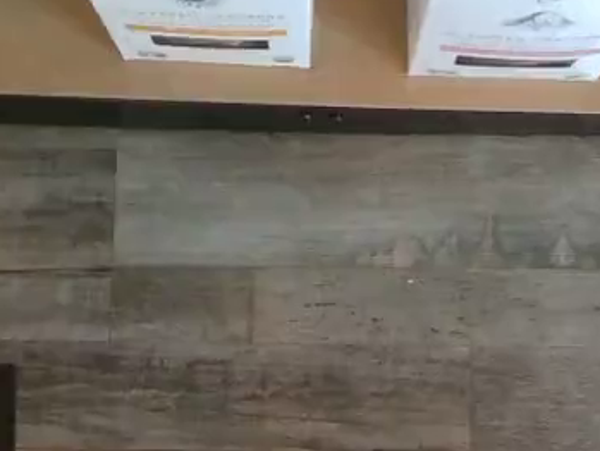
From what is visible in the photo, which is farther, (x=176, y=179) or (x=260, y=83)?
(x=176, y=179)

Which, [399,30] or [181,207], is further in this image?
[181,207]

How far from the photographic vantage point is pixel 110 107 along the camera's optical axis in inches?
27.09

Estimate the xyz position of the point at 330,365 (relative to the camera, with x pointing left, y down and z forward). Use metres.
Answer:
(-0.021, 0.096, 0.704)

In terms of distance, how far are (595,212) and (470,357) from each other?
0.134m

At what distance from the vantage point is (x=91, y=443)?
698 mm

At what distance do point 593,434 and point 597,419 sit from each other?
1.1cm

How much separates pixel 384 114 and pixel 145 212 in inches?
7.08

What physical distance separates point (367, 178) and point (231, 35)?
0.164 meters

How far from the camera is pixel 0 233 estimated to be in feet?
2.378

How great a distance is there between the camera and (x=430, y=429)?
69.4 cm

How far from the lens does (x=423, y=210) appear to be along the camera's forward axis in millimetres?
722

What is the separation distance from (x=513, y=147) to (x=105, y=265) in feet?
0.973

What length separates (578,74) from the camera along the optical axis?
2.107 ft

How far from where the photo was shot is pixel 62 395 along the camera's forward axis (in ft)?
2.308

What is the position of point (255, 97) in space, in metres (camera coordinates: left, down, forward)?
(0.029, -0.082, 0.666)

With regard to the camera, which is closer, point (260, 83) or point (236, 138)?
point (260, 83)

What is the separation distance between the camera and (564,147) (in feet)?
2.387

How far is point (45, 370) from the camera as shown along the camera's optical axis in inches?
27.82

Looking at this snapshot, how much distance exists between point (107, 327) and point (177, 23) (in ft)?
0.745

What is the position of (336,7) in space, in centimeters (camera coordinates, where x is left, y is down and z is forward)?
(-2.3, -14.0, 67.4)
